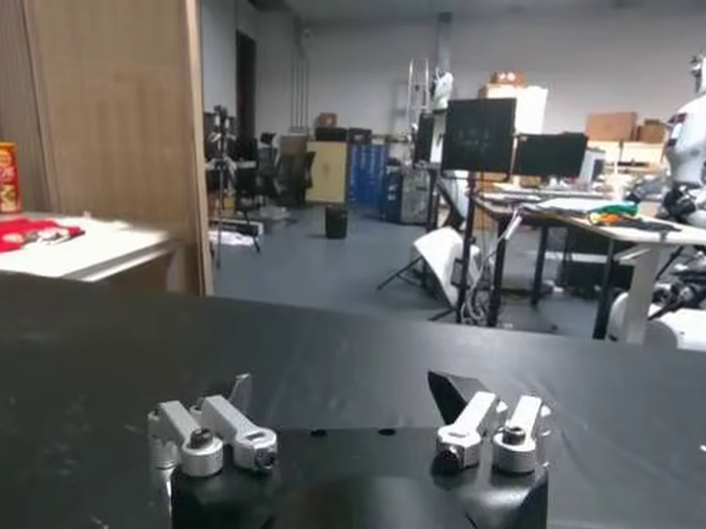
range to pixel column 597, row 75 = 6.87 m
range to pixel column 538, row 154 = 3.80 m
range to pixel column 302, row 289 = 3.46 m
